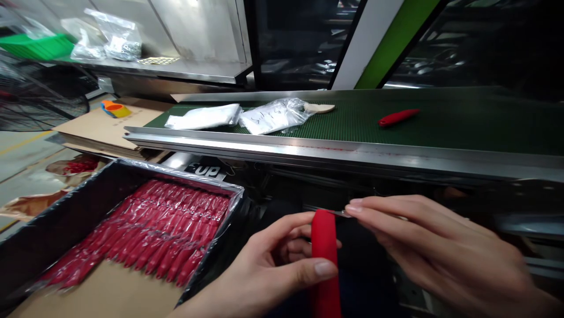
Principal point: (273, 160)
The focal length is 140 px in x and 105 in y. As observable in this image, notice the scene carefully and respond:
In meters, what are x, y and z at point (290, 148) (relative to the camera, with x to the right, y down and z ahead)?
(0.043, -0.040, 0.365)

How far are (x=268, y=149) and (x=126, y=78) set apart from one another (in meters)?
1.064

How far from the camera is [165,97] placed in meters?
0.864

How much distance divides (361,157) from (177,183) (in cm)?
68.8

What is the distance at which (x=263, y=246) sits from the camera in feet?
0.445

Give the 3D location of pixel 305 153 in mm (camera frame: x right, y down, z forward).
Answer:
(80, -22, 348)

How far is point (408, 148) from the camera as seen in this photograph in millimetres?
317

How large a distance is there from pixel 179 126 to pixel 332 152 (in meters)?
0.513

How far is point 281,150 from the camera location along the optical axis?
1.180 ft

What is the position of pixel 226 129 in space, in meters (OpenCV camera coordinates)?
(-0.165, -0.142, 0.489)

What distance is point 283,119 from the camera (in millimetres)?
452

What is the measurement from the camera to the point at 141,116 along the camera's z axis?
0.783m

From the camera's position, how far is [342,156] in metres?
0.333

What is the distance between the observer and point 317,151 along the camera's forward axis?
0.349 metres

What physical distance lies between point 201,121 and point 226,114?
0.093 meters

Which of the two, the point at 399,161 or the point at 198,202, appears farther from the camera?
the point at 198,202

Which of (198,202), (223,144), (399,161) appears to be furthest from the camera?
(198,202)

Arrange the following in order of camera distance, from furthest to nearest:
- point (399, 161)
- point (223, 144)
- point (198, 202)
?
1. point (198, 202)
2. point (223, 144)
3. point (399, 161)

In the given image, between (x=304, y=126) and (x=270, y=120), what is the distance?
4.39 inches

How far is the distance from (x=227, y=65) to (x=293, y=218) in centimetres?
72.4

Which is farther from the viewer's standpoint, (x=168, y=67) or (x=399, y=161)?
(x=168, y=67)

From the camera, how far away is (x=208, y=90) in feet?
2.334
